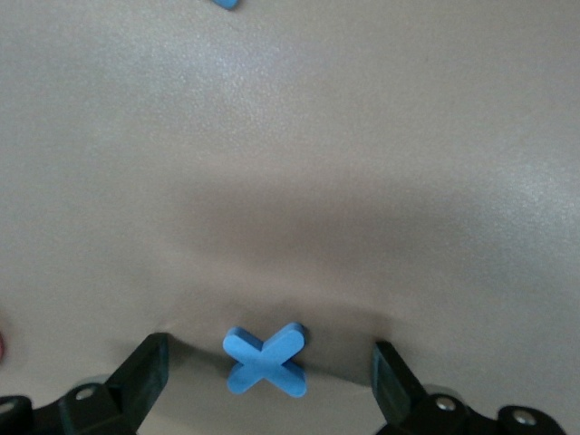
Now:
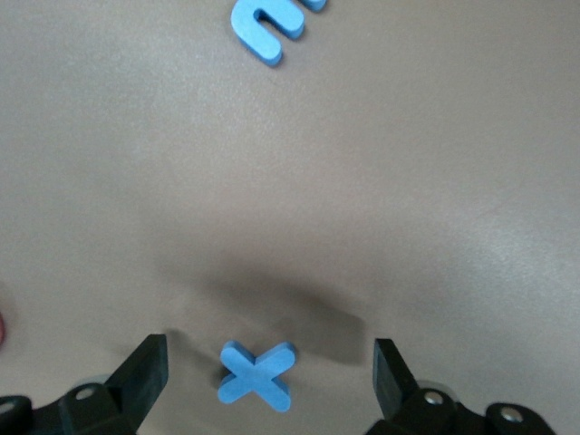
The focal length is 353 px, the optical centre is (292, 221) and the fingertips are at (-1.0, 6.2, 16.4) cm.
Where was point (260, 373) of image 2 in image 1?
[269, 358]
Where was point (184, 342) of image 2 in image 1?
[186, 337]
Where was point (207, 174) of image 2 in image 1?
[177, 148]
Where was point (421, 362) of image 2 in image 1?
[449, 327]
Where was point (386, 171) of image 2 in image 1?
[382, 114]
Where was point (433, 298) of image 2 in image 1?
[455, 255]
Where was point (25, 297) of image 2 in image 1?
[16, 306]
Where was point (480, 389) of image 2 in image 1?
[522, 352]
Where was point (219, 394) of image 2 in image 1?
[229, 385]
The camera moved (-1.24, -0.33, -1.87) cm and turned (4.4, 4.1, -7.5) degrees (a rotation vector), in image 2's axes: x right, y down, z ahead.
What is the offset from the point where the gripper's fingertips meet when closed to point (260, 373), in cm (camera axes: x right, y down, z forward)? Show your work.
In image 1: (269, 358)
Lens distortion: small
Corrected for the turn = (269, 358) rotated by (-4.4, -4.1, 7.5) degrees = (222, 385)
Shift in x = 222 - 260 = -38 px
Pixels from centre = 222 - 292 = -70 px
Depth = (focal length * move right - pixels from centre * move ahead) / shift = (353 * (-1.24) - (-70) * (-1.87)) / (-38) = (-437.72 - 130.9) / (-38) = -568.62 / (-38) = 15.0 cm
Right of the camera = (x - centre x) * depth / focal length = (260 - 292) * 15.0 / 353 = -1.4 cm
Down from the camera = (y - centre y) * depth / focal length = (373 - 221) * 15.0 / 353 = 6.5 cm
Offset = (right, down, depth) - fingertips = (-1.4, 6.5, 15.0) - (-1.0, 6.2, 16.4) = (-0.4, 0.3, -1.4) cm
Would the fingertips close on that exact spot? yes
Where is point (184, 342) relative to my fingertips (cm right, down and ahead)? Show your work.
In image 1: (186, 337)
Lens distortion: small
Corrected for the turn = (186, 337) rotated by (-4.4, -4.1, 7.5) degrees = (137, 354)
Shift in x = 137 - 184 = -47 px
Pixels from centre = 137 - 292 = -155 px
Depth = (focal length * move right - pixels from centre * move ahead) / shift = (353 * (-1.24) - (-155) * (-1.87)) / (-47) = (-437.72 - 289.85) / (-47) = -727.57 / (-47) = 15.5 cm
Right of the camera = (x - centre x) * depth / focal length = (184 - 292) * 15.5 / 353 = -4.7 cm
Down from the camera = (y - centre y) * depth / focal length = (342 - 221) * 15.5 / 353 = 5.3 cm
Offset = (right, down, depth) - fingertips = (-4.7, 5.3, 15.5) - (-1.0, 6.2, 16.4) = (-3.7, -0.9, -0.9) cm
Would the fingertips close on that exact spot? maybe
